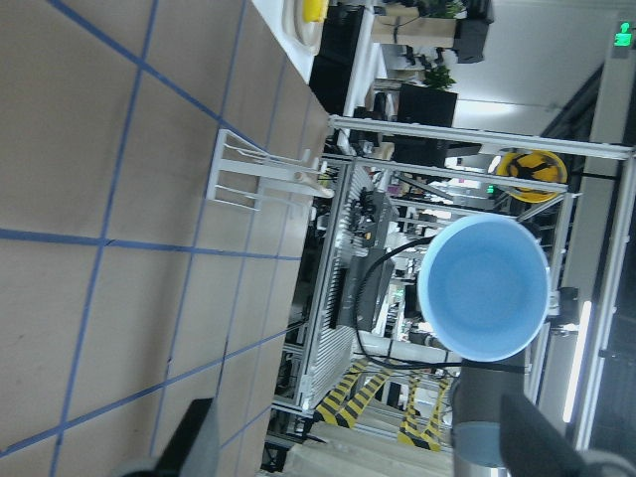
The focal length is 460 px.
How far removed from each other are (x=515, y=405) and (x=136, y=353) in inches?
27.27

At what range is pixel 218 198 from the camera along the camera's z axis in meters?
0.884

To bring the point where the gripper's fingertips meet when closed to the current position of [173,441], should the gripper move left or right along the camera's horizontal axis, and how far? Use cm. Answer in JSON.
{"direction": "left", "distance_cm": 5.1}

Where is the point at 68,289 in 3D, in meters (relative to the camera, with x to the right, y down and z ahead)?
(-0.307, 0.060, 0.560)

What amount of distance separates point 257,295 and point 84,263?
0.645 m

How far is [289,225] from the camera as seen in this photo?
1.328m

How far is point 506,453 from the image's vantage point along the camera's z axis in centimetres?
14.3

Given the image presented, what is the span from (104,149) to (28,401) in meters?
0.311

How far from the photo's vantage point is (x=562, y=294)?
1.788 feet

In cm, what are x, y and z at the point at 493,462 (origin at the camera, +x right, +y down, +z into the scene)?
(18.1, 23.3, 48.3)

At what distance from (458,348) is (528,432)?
0.258 metres

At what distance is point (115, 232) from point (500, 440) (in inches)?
23.10

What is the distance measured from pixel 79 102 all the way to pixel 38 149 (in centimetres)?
7.7

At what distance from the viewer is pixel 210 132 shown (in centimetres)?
81.2

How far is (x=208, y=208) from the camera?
2.802 feet

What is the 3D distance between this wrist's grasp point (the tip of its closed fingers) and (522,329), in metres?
0.262

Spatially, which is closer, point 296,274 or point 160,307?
point 160,307

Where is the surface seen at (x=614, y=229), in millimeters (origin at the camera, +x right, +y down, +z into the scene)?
(802, -31, 1255)

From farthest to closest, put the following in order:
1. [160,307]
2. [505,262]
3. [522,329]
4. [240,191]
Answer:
[240,191], [160,307], [505,262], [522,329]

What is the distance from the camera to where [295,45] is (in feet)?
3.741

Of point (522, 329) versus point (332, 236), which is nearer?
point (522, 329)

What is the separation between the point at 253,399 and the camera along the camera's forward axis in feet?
4.316

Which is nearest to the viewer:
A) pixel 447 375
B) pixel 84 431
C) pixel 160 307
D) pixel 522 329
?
pixel 522 329

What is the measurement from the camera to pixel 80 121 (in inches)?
20.90

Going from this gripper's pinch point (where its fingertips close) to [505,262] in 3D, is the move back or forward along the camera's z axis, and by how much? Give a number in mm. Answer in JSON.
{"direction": "forward", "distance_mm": 247}

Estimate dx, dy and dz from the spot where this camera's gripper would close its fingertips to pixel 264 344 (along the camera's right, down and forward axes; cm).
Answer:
(-17.3, 24.1, 116.2)

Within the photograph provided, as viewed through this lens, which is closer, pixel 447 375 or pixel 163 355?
pixel 447 375
